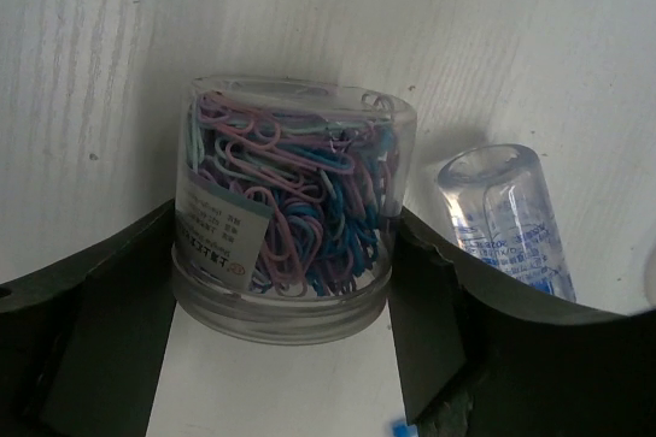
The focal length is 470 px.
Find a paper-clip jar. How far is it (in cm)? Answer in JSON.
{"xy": [294, 166], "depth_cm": 10.3}
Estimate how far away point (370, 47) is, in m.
0.149
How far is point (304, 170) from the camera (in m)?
0.103
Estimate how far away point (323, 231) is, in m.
0.106
